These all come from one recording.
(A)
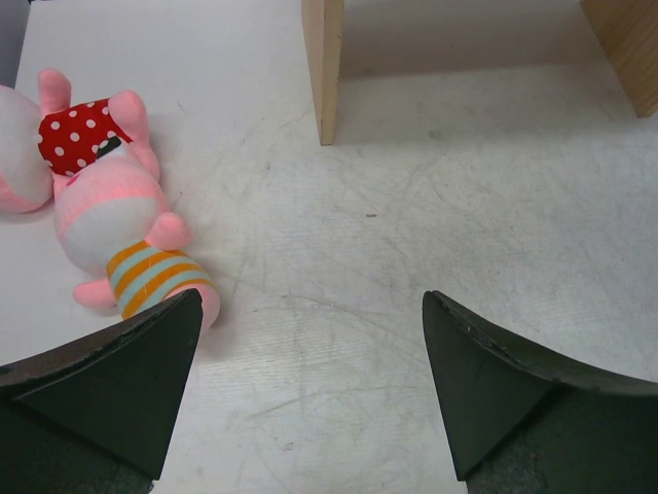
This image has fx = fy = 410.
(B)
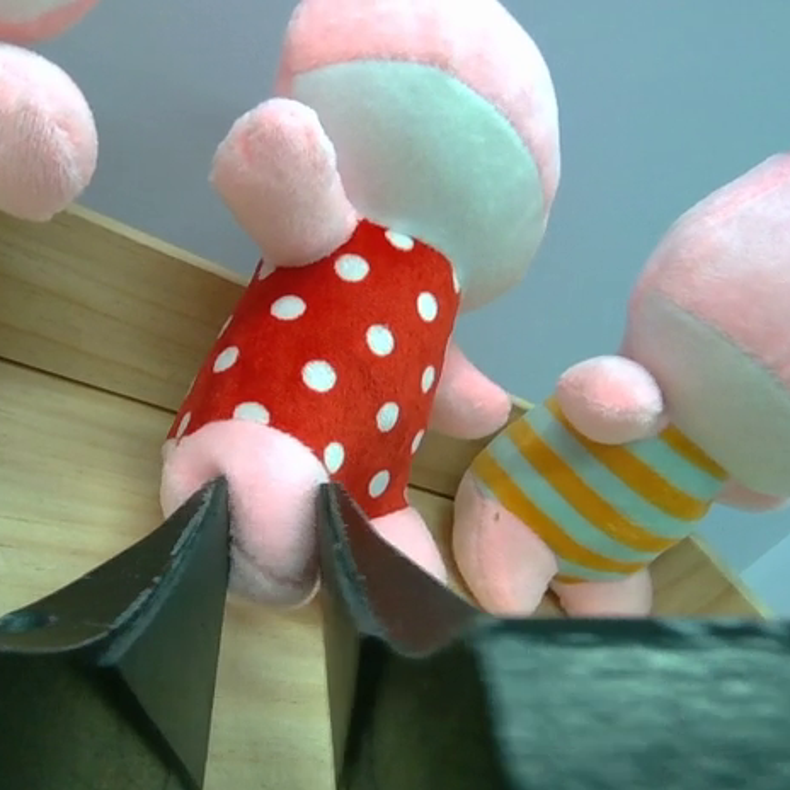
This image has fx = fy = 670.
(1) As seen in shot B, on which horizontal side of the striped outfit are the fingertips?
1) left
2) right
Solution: 1
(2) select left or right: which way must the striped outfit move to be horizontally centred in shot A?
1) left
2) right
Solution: 2
